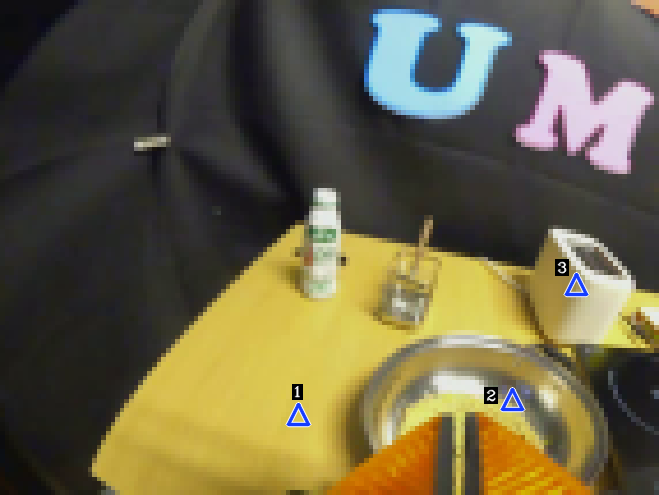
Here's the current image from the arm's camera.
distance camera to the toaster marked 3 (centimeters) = 42.0
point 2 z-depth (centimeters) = 33.0
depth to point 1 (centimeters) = 35.3
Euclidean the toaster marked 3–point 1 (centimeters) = 46.6
